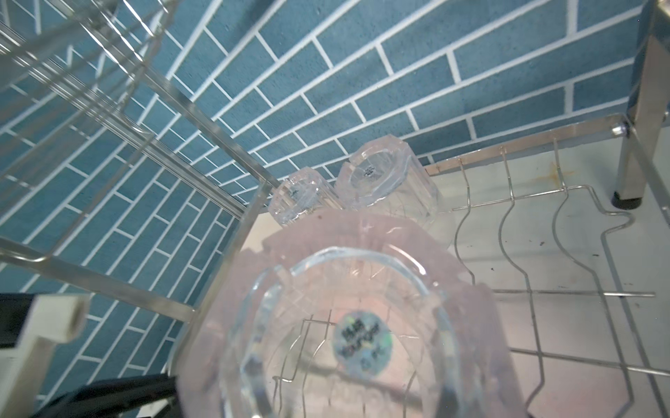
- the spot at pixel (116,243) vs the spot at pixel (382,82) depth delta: 8 inches
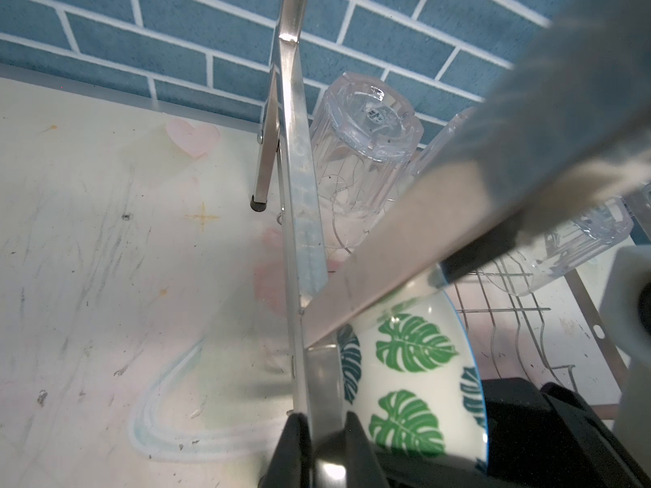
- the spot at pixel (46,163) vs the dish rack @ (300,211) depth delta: 5 inches
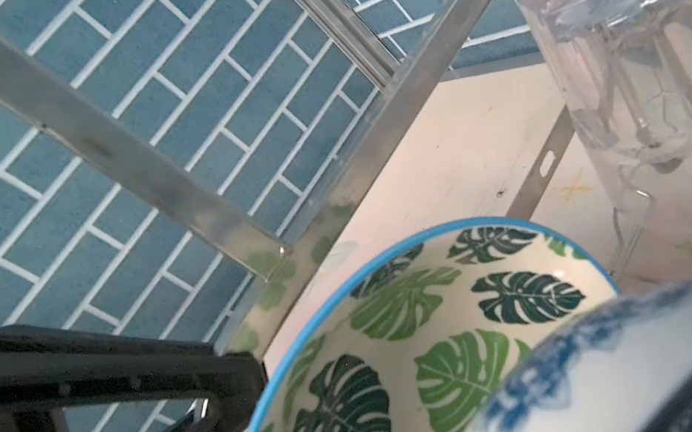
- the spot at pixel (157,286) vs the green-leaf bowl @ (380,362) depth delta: 16 inches
